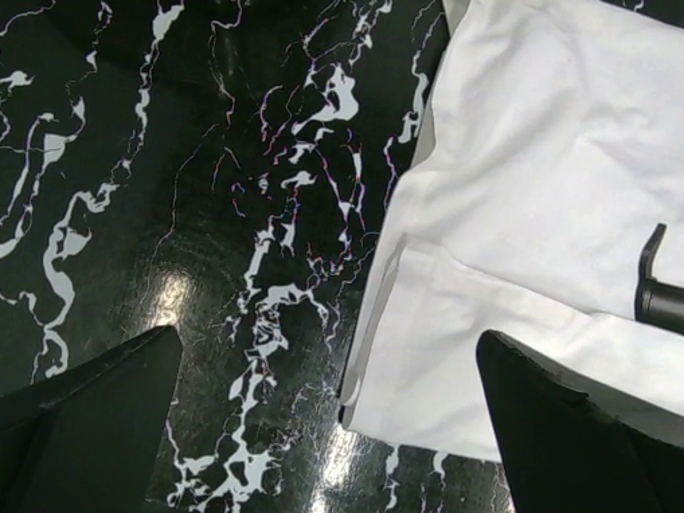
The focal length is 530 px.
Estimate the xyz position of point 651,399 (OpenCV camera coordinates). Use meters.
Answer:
(0.224, 0.104, 0.376)

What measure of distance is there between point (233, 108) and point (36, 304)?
177mm

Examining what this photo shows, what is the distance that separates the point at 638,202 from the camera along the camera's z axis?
1.254ft

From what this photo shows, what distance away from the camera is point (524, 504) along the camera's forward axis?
114mm

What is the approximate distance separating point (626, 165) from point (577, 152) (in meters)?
0.040

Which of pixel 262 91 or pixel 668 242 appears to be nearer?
pixel 262 91

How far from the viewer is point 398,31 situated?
37.2 cm

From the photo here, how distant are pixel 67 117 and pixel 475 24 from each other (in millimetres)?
279

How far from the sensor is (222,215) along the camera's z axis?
34.3 cm

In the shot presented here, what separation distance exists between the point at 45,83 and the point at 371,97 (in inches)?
8.35

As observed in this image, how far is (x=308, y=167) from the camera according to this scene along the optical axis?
1.163 ft

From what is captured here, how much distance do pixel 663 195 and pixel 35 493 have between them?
1.397 ft

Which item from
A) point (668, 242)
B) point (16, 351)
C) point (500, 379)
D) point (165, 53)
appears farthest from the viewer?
point (668, 242)

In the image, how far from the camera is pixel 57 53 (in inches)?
13.21

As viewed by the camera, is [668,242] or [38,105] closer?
[38,105]

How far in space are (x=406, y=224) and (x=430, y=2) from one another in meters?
0.162

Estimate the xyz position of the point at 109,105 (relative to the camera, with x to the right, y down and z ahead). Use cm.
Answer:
(-15.0, -9.8, 33.8)

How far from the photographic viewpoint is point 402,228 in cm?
35.4

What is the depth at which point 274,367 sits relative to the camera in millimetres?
341

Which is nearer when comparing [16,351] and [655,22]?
[16,351]

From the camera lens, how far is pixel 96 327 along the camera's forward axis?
0.326m

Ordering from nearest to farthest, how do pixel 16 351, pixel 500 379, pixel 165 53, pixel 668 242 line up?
pixel 500 379
pixel 16 351
pixel 165 53
pixel 668 242

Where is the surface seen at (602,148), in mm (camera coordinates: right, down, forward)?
(189, -78, 383)
